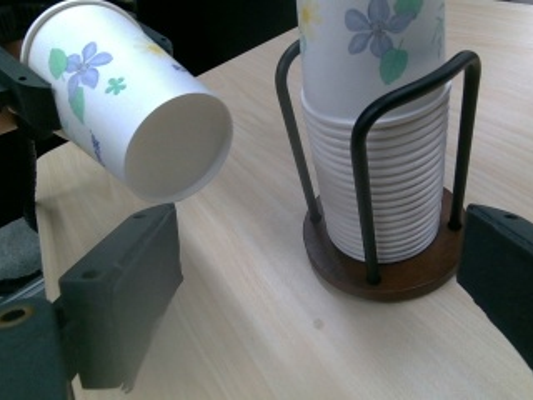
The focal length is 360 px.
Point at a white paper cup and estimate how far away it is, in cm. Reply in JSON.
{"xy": [142, 115], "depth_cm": 13.3}
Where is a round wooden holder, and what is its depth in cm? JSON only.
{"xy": [415, 275], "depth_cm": 20.9}
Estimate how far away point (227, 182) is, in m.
0.329
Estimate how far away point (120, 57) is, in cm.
14.4
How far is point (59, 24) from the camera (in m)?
0.153
